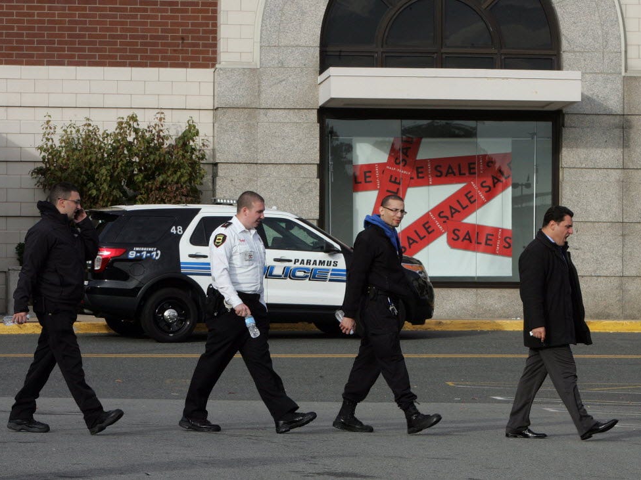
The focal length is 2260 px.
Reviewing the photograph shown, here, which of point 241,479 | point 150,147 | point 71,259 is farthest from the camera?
point 150,147

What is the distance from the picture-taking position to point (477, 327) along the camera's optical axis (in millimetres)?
34654

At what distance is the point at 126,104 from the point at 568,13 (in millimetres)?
7787

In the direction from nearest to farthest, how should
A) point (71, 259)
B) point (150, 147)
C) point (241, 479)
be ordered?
point (241, 479), point (71, 259), point (150, 147)

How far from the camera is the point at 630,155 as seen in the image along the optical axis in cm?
3909

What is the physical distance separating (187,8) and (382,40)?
11.3ft

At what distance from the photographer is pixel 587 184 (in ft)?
128

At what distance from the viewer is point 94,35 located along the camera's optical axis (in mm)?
38692

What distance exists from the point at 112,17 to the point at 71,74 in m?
1.22

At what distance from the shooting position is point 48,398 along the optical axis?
65.0ft

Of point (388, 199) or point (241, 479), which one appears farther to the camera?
point (388, 199)

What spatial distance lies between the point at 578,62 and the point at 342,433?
23487 mm

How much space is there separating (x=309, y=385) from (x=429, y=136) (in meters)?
18.0

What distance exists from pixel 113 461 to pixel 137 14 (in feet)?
83.8

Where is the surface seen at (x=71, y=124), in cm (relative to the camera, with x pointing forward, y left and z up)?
(3775, 417, 193)

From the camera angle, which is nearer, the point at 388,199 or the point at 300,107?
the point at 388,199

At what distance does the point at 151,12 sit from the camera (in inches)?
1527

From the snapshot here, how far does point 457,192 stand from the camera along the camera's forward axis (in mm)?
39498

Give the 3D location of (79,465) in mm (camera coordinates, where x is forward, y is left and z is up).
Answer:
(13533, 1446, -1351)

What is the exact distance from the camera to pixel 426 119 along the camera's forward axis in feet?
129

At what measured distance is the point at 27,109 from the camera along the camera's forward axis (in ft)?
126

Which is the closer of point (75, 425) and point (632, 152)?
point (75, 425)

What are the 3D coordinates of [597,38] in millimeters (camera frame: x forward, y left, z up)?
(39027, -4795, 3488)
